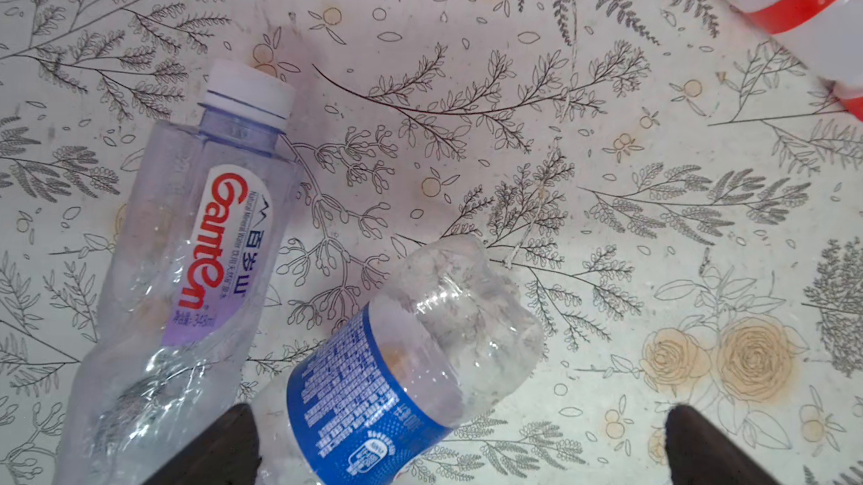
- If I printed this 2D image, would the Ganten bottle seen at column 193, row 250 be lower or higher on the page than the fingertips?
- higher
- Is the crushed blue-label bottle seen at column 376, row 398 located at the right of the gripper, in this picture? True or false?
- false
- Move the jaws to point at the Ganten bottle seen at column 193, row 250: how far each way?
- 0.095 metres to the left and 0.002 metres up
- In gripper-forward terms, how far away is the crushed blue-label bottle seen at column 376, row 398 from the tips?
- 0.038 metres
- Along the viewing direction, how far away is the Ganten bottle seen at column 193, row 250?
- 0.150 metres
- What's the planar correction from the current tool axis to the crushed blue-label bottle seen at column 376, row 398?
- 0.029 metres to the left and 0.037 metres down
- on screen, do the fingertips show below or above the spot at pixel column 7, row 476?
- above
